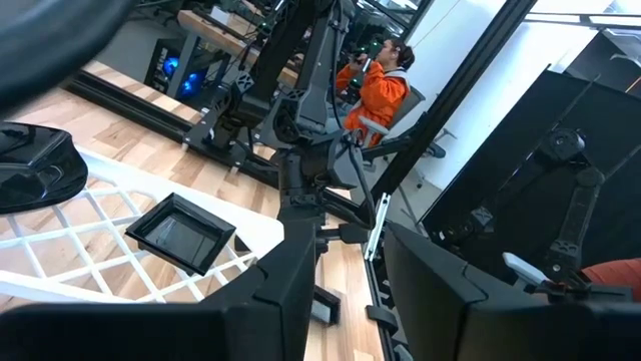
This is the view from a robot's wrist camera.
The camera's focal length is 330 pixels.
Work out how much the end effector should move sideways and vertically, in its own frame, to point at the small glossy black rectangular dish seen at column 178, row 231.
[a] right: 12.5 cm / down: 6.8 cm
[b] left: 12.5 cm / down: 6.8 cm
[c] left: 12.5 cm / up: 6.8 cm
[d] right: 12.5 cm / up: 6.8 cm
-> [b]
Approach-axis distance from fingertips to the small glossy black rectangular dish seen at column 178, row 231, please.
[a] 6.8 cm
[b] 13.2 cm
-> [b]
